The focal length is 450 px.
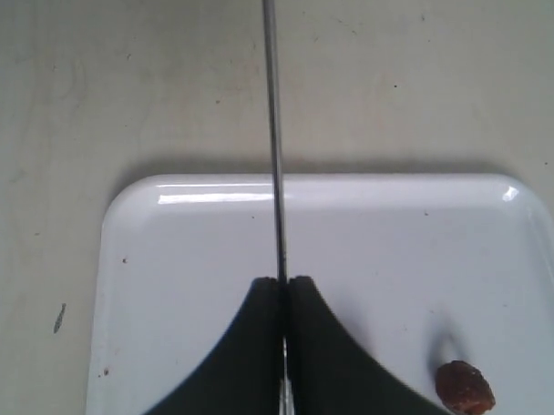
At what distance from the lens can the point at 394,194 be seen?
0.898ft

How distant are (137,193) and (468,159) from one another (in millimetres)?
211

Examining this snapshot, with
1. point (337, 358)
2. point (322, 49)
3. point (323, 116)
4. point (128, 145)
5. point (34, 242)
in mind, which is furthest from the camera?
point (322, 49)

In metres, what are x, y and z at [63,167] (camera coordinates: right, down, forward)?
(-0.120, -0.023, 0.254)

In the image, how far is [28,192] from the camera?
0.24 m

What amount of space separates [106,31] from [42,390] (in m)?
0.22

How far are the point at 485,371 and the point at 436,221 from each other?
8.5 cm

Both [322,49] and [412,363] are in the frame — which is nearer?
[412,363]

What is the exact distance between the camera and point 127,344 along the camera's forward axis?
223 millimetres

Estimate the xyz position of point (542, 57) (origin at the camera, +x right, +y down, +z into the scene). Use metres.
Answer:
(0.204, -0.116, 0.345)

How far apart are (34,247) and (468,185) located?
25.1 centimetres

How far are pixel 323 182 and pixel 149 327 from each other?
123 mm

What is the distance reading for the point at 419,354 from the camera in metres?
0.24

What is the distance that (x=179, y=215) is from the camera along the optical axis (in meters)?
0.25

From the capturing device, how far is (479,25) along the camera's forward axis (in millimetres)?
348

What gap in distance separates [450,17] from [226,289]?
0.27 m

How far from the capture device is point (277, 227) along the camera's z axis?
25.5 cm

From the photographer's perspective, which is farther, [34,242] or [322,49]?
[322,49]

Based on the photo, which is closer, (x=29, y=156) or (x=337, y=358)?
(x=337, y=358)

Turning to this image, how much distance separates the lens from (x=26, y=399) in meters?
0.21

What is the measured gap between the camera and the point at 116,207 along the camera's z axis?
24.0 centimetres

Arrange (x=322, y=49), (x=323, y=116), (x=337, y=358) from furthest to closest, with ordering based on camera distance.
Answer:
(x=322, y=49)
(x=323, y=116)
(x=337, y=358)

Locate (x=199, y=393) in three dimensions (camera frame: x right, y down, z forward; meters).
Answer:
(-0.012, 0.028, 0.070)
